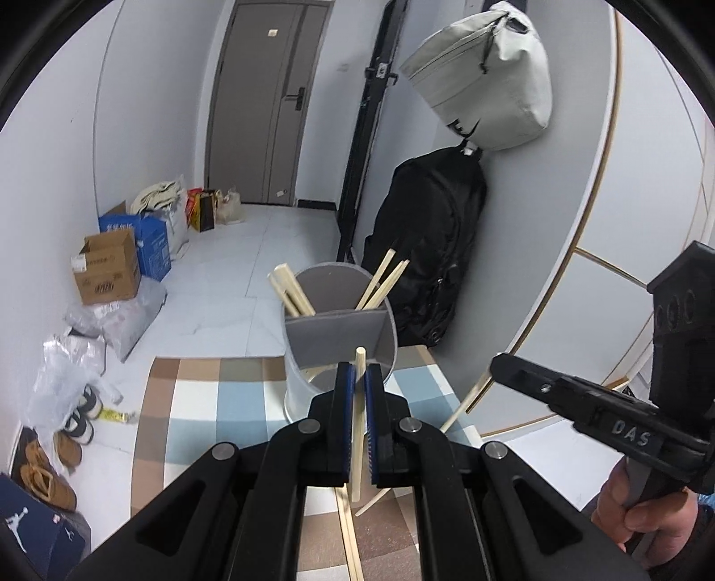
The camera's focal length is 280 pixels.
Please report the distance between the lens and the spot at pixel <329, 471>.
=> ~0.067 m
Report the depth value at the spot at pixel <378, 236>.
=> ~0.583 m
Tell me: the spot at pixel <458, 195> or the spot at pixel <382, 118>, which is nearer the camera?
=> the spot at pixel <458, 195>
